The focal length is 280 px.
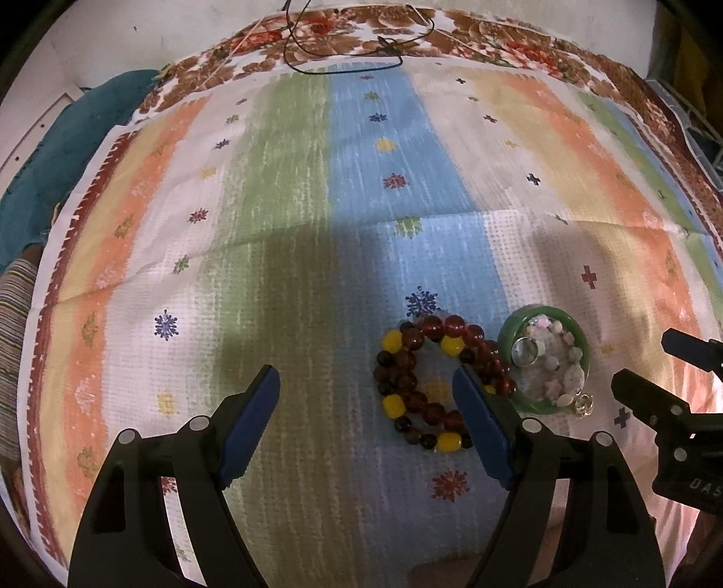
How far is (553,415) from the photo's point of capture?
0.460 feet

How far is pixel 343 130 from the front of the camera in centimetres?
26.1

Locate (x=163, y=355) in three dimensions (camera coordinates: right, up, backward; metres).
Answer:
(-0.152, -0.042, -0.164)

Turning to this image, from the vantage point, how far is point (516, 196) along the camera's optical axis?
210 millimetres

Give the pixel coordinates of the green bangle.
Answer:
(545, 361)

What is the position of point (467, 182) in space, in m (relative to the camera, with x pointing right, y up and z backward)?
(0.089, 0.102, -0.219)

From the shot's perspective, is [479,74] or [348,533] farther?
[479,74]

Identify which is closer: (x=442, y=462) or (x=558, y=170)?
(x=442, y=462)

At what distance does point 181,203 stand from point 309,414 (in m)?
0.246

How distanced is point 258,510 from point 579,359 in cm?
23.1

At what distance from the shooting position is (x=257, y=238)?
0.206 m

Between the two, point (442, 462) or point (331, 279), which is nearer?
point (442, 462)

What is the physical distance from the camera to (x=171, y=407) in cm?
14.9

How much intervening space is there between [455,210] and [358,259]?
88 mm

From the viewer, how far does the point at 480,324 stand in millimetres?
170

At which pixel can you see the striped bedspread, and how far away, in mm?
(280, 190), 227 mm

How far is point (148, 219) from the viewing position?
9.03 inches

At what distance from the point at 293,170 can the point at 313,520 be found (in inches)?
10.94

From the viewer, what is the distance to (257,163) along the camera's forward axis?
246mm
